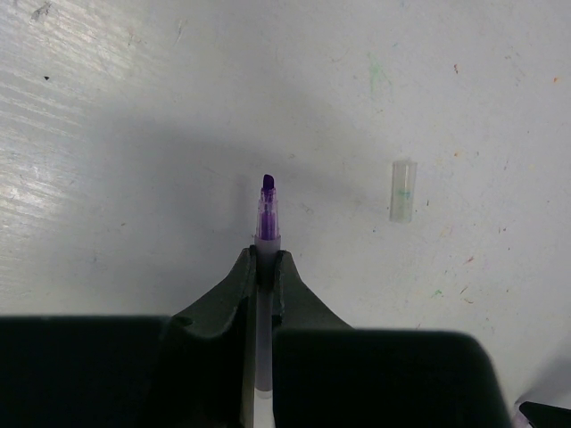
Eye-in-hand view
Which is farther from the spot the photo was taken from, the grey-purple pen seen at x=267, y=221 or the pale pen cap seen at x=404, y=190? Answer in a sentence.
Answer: As for the grey-purple pen seen at x=267, y=221 and the pale pen cap seen at x=404, y=190, the farther away is the pale pen cap.
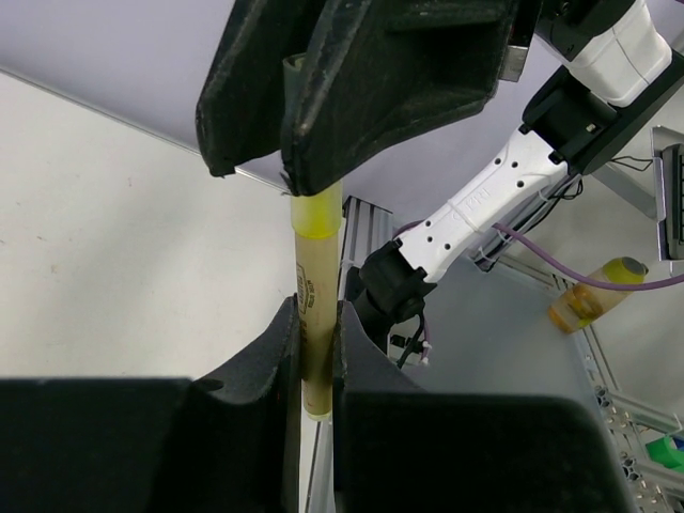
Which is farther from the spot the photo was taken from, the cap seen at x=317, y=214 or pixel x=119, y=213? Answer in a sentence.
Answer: As for the cap seen at x=317, y=214 and pixel x=119, y=213, the farther away is pixel x=119, y=213.
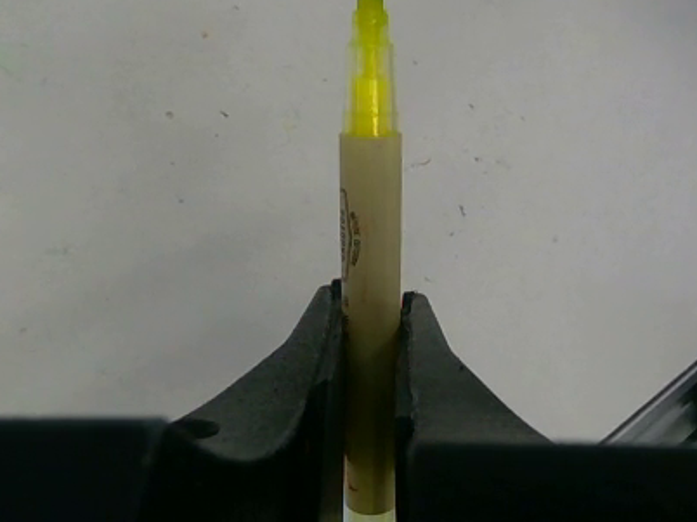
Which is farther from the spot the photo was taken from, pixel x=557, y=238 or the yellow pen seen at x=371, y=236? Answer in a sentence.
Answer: As for pixel x=557, y=238 and the yellow pen seen at x=371, y=236, the farther away is pixel x=557, y=238.
